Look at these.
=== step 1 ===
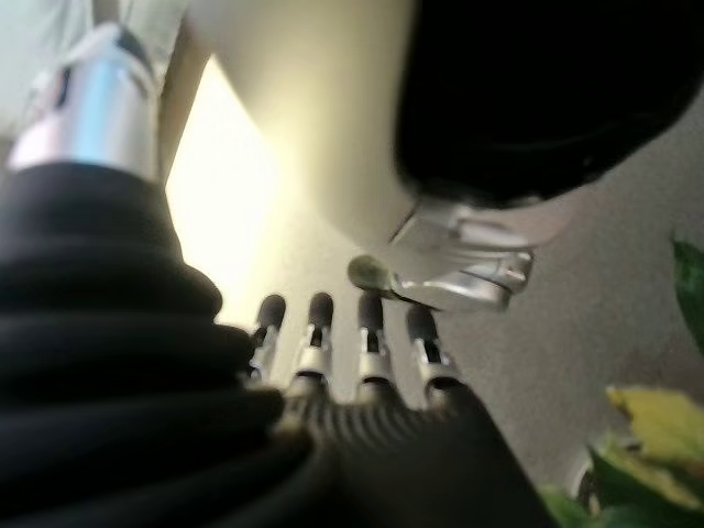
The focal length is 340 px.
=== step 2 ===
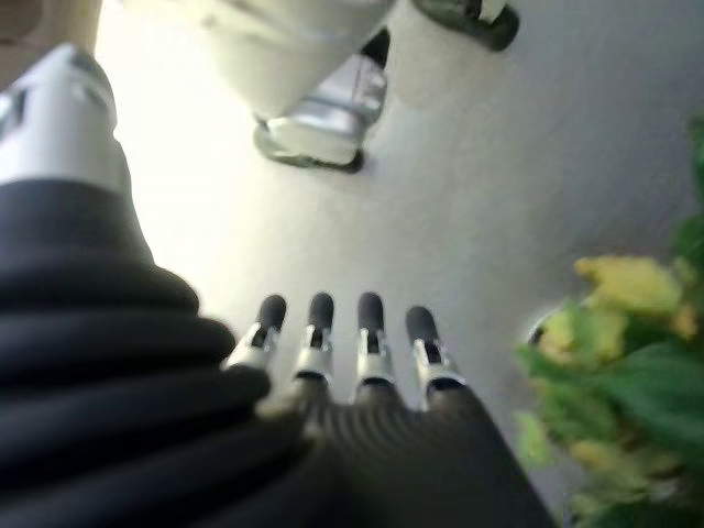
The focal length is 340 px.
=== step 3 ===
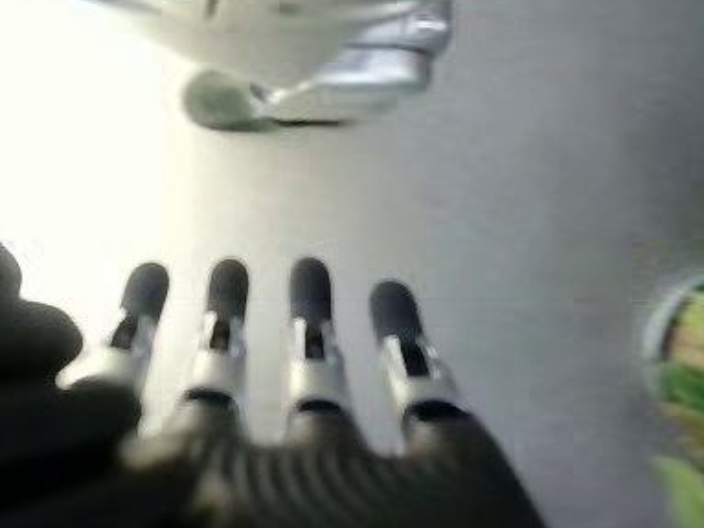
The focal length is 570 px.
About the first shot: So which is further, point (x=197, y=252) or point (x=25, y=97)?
point (x=197, y=252)
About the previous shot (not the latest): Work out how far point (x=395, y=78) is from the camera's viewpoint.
23.0in
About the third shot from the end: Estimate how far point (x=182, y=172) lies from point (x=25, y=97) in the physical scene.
10.1in
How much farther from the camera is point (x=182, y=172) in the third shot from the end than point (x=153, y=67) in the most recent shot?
3.5in
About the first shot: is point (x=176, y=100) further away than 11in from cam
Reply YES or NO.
YES
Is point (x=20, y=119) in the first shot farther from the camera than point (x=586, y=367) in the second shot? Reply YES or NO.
NO
